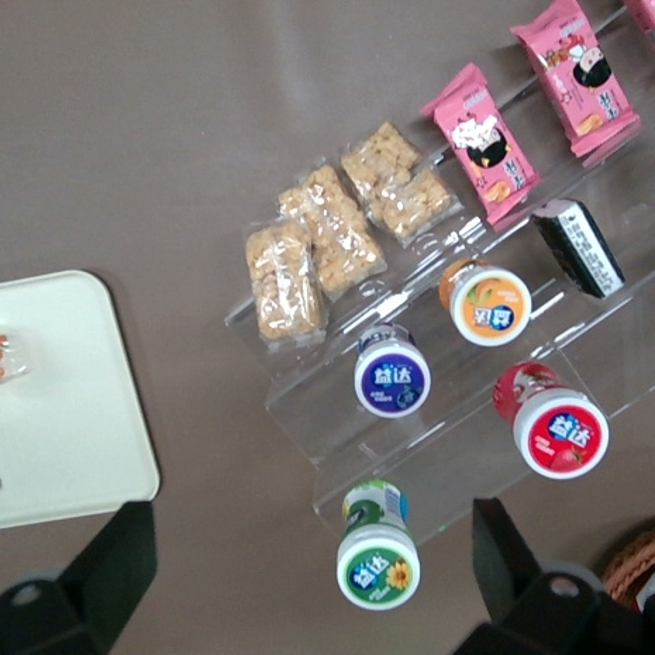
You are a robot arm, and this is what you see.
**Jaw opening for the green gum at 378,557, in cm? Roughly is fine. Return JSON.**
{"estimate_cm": 5}

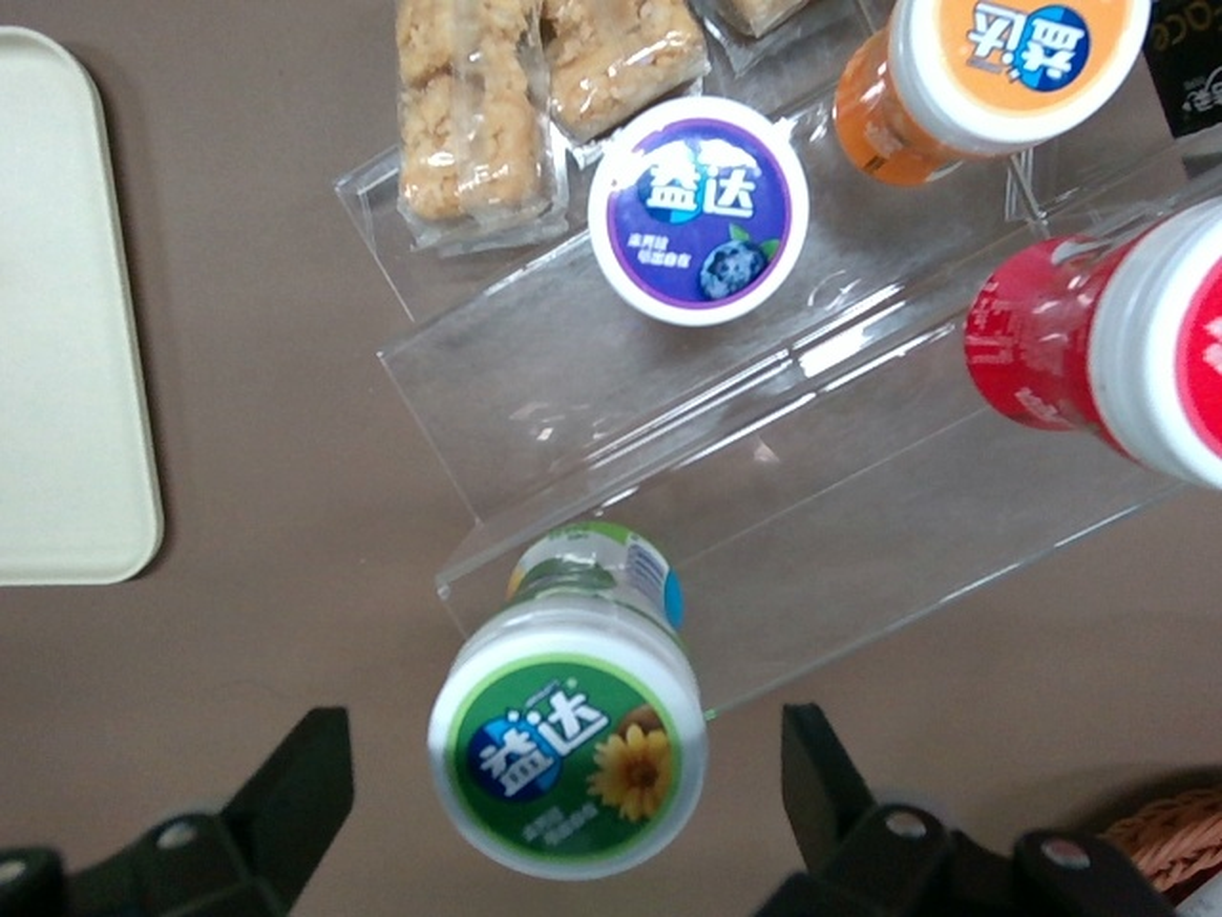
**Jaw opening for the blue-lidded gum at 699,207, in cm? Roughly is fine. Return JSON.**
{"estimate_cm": 5}

